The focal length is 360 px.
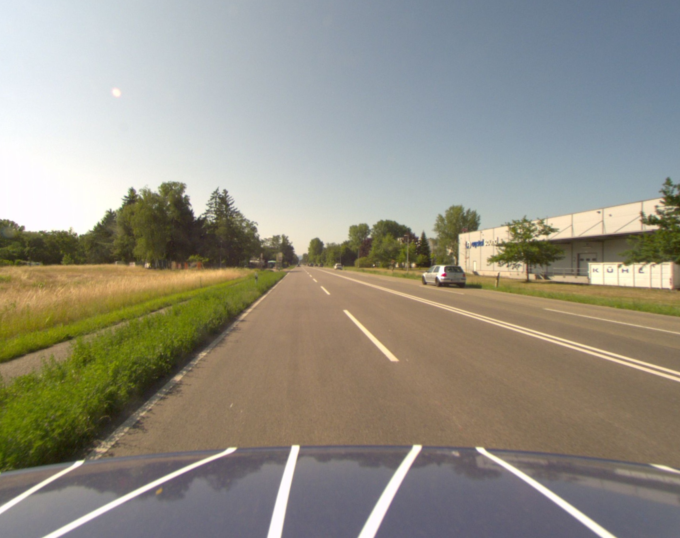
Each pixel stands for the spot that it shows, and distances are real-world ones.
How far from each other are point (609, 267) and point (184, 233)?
63505 mm

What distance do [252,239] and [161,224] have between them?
17.0 metres

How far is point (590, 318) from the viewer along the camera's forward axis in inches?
460

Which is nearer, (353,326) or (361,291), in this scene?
(353,326)

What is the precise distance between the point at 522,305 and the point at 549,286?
19.4 m

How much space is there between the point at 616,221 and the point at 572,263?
8.48 meters

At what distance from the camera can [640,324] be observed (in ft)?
35.4

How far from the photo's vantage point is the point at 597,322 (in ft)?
35.0

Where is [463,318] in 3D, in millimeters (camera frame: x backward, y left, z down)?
(-10455, -3264, 1353)

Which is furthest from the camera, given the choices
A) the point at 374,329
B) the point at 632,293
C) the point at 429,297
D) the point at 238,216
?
the point at 238,216

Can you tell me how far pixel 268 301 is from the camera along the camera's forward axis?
15.6 metres

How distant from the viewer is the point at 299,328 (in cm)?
916

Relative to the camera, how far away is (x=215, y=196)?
65.9 metres

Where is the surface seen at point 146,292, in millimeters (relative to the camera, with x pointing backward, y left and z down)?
(-15217, 8831, 1074)

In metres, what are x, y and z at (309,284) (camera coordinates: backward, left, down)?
(-26.39, 2.47, 1.13)

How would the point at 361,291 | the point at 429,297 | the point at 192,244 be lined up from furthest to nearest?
the point at 192,244, the point at 361,291, the point at 429,297

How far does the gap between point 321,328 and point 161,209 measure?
62664mm

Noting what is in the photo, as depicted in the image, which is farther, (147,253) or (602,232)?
(147,253)

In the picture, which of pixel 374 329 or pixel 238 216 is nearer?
pixel 374 329

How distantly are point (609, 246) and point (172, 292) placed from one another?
51597 mm

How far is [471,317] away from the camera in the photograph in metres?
10.6

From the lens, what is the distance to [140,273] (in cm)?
4400

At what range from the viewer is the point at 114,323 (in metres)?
9.90
